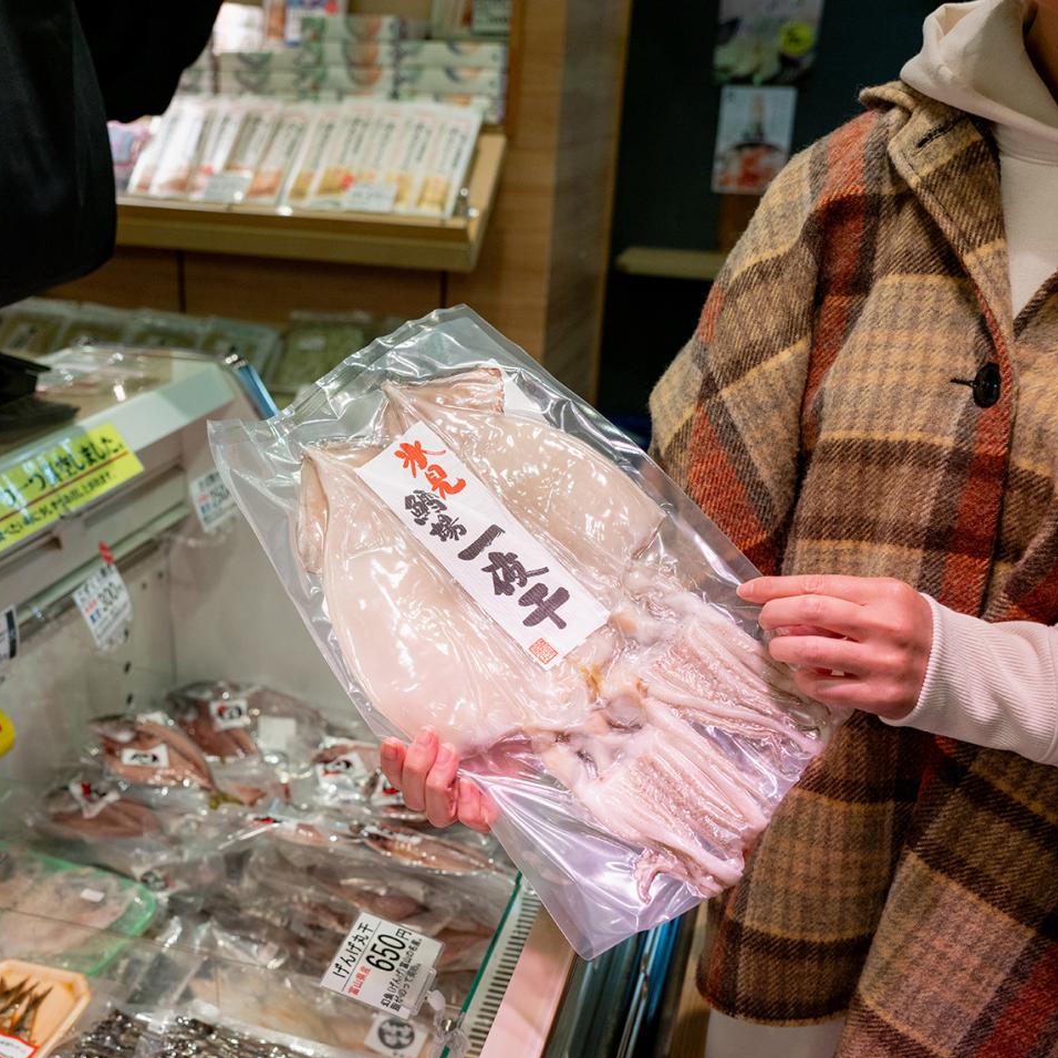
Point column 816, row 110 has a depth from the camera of 2.6 meters.
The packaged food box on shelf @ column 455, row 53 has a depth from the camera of 2.1 meters.
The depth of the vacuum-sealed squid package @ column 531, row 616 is 0.8 meters.
